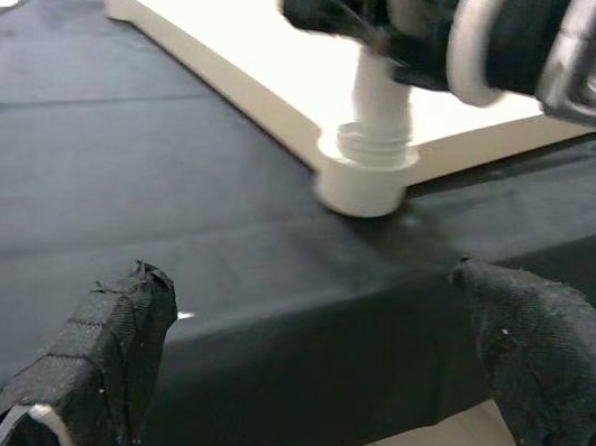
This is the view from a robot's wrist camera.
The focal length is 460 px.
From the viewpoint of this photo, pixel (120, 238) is 24.3 cm away.
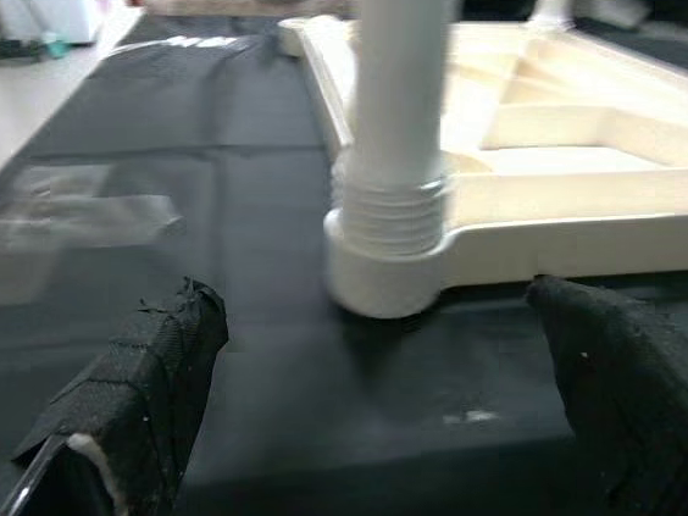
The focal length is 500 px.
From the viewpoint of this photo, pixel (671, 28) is 84.4 cm away.
